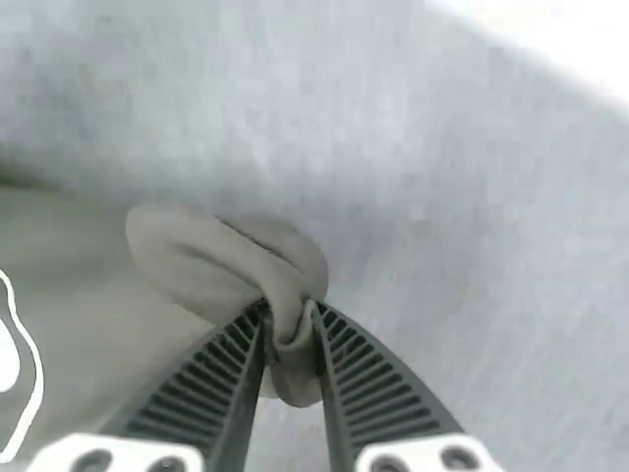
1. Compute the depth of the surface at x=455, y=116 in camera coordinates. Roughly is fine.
35 centimetres
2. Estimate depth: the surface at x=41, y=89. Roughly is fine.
28 centimetres
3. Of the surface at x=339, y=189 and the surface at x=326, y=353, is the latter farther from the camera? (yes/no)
no
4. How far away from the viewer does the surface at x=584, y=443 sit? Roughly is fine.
35 centimetres
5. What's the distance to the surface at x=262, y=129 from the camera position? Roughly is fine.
32 centimetres
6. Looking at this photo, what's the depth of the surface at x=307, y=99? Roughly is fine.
33 centimetres
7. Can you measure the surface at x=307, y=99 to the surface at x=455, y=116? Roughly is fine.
12 centimetres
